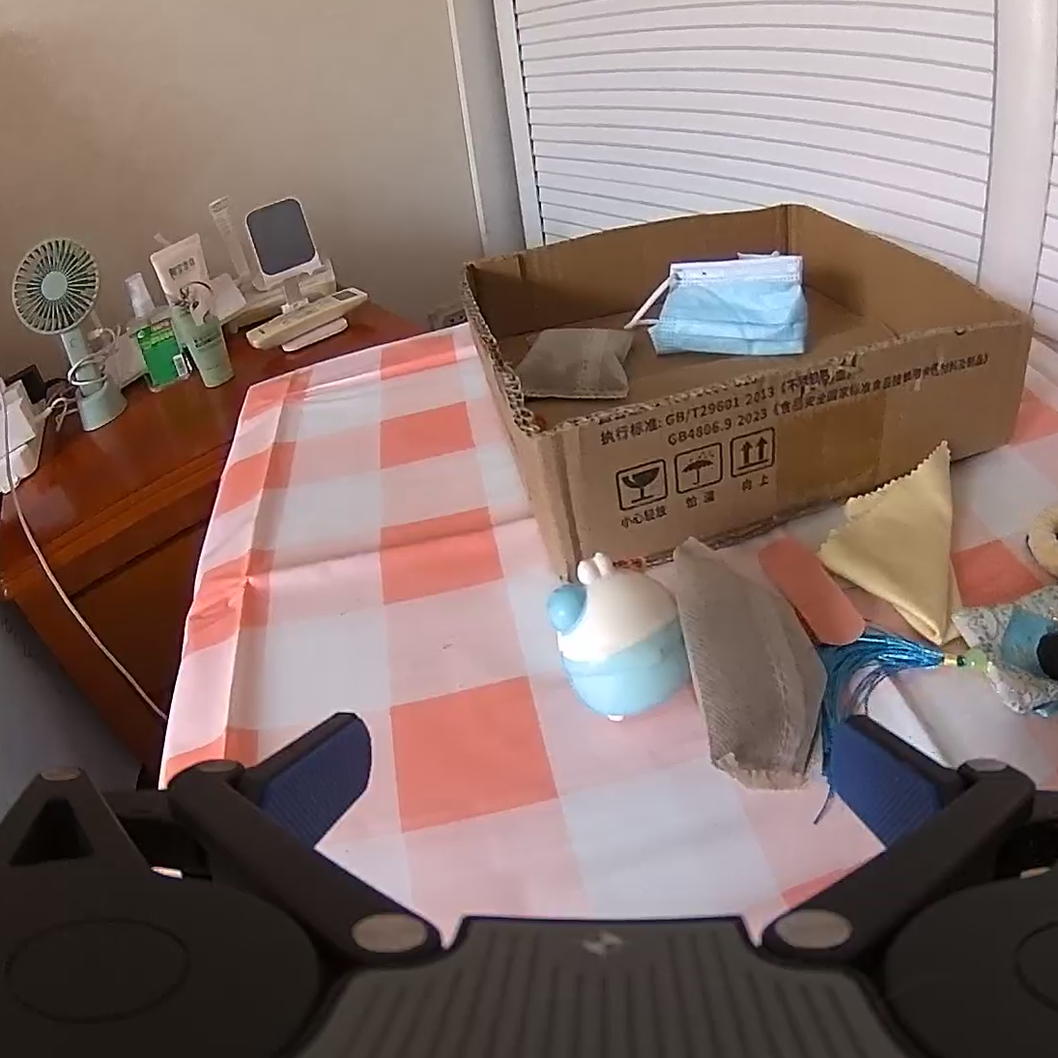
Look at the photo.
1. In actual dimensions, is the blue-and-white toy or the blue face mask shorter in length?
the blue-and-white toy
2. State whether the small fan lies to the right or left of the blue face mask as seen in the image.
left
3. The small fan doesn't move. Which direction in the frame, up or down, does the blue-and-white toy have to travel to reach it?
up
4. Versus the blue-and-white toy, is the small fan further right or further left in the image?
left
